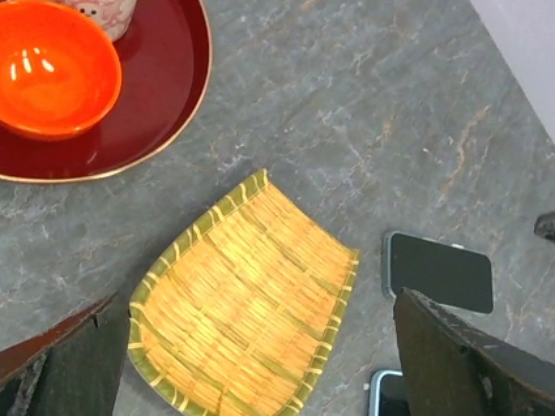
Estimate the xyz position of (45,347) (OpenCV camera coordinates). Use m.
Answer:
(-0.046, 0.028, 0.098)

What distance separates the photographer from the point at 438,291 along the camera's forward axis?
0.544 m

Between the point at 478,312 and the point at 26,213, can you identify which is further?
the point at 478,312

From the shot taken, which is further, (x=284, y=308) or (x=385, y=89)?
(x=385, y=89)

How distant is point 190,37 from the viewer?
1.674 feet

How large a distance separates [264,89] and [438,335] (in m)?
0.459

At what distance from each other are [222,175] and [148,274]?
5.25 inches

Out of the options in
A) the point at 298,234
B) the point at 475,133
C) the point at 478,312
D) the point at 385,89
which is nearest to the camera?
the point at 298,234

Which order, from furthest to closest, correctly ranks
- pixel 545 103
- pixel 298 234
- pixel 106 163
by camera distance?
pixel 545 103 → pixel 298 234 → pixel 106 163

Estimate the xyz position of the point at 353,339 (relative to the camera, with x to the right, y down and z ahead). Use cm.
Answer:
(7.4, 12.9, 49.4)

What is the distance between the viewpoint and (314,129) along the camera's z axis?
552mm

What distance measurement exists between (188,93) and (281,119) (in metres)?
0.102

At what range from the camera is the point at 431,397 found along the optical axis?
11.4 cm

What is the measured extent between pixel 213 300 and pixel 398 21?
443 mm

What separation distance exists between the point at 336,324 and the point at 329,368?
52 mm

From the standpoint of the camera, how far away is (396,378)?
491 mm

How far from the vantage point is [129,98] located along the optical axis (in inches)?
18.23

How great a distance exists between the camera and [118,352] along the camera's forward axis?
0.135 m

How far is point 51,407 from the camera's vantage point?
9.2 cm

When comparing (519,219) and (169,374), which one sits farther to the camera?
(519,219)

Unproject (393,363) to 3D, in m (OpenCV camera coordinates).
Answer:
(0.116, 0.156, 0.506)

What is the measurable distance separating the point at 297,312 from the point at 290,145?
0.175 m

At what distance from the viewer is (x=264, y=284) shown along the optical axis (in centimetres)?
45.9
